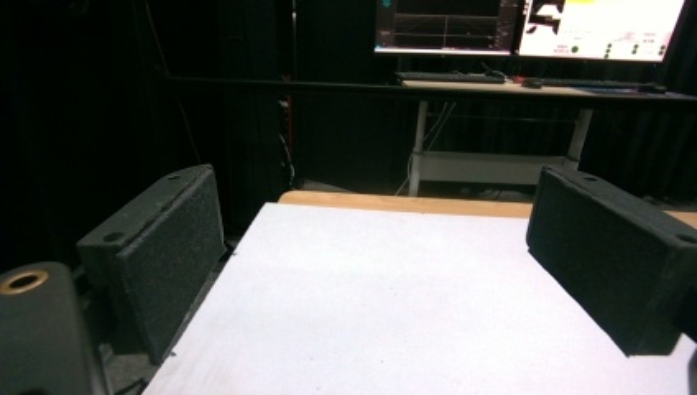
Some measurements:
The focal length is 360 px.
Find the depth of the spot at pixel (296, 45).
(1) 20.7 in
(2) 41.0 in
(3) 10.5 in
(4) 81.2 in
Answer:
(4) 81.2 in
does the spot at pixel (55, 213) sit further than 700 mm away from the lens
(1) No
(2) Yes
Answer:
(2) Yes
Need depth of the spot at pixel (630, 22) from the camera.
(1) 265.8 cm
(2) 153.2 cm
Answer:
(2) 153.2 cm
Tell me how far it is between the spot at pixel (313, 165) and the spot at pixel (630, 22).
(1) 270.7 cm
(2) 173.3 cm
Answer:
(2) 173.3 cm
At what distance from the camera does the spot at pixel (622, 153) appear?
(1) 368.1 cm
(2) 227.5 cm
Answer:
(2) 227.5 cm
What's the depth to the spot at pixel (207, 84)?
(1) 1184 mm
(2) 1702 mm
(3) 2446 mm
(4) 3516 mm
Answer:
(1) 1184 mm
